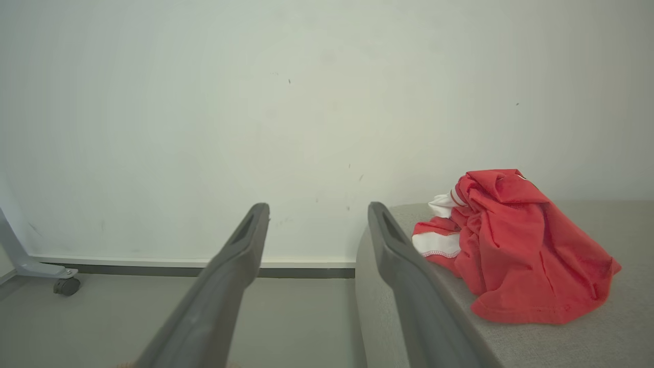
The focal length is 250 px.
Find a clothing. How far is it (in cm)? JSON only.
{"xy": [516, 250], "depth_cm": 24.7}
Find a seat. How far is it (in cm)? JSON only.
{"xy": [561, 337], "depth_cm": 23.9}
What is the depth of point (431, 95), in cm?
58.7
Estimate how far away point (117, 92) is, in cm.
60.3
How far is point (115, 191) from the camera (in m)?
0.71
